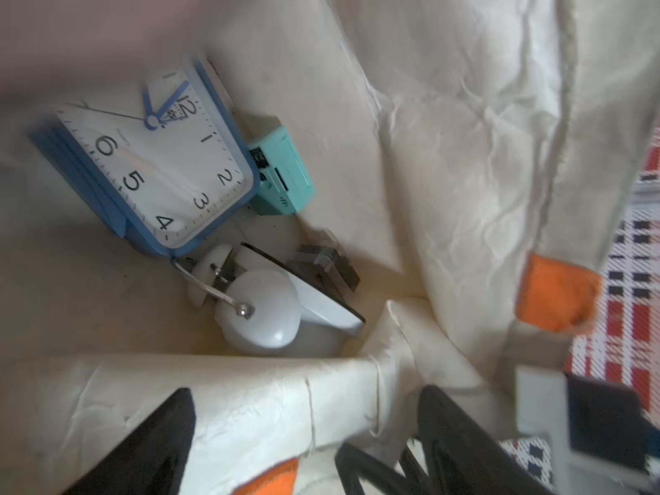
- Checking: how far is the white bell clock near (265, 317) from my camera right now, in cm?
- About 15 centimetres
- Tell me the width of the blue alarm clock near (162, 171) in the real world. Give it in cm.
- About 11 centimetres
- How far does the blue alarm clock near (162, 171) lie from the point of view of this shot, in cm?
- About 19 centimetres
